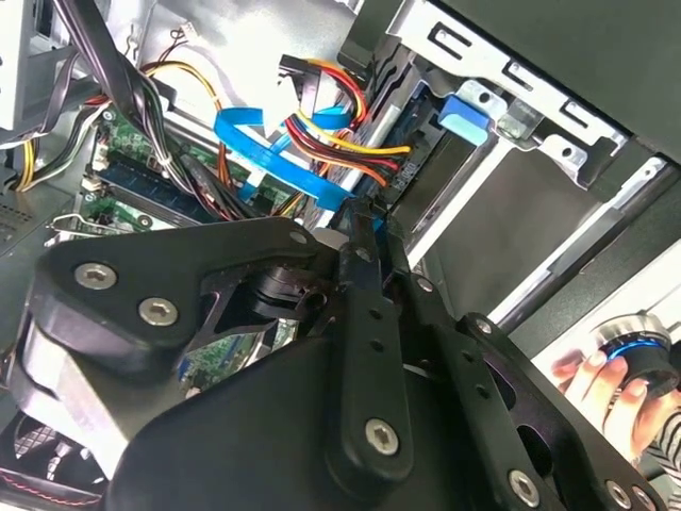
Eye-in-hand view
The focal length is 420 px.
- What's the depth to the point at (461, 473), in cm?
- Roughly 7.1 cm
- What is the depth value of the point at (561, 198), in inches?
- Roughly 7.2 in
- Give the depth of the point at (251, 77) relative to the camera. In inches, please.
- Roughly 11.2 in
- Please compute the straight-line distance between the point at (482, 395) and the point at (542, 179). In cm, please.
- Roughly 15.9 cm
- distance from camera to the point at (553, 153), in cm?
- Roughly 14.4 cm
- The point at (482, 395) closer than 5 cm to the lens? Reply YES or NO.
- NO
